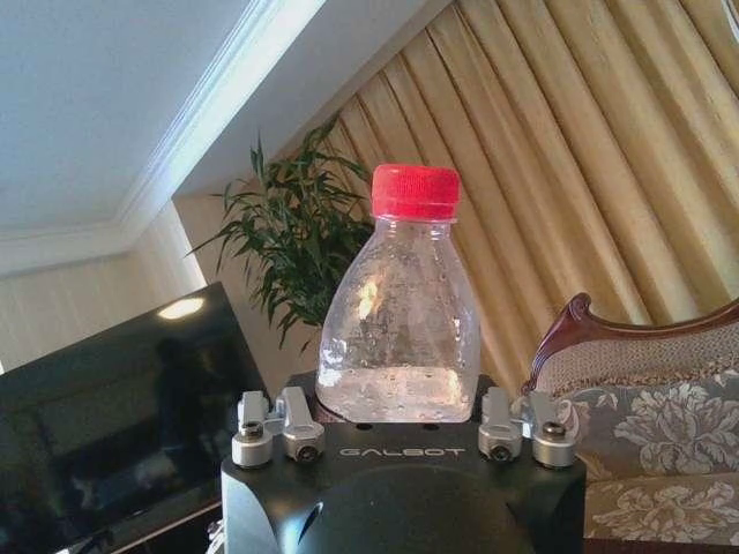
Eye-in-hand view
Which has the larger depth value, the spot at (679, 43) or the spot at (622, 249)?
A. the spot at (679, 43)
B. the spot at (622, 249)
B
Depth reading at the spot at (141, 478)?
A. 2.17 m
B. 1.48 m
A
farther from camera: the spot at (647, 247) or the spot at (177, 263)?
A. the spot at (177, 263)
B. the spot at (647, 247)
A
Need depth of the spot at (595, 208) from the camera.
A. 4.18 m
B. 0.43 m
C. 1.95 m
D. 0.91 m
C
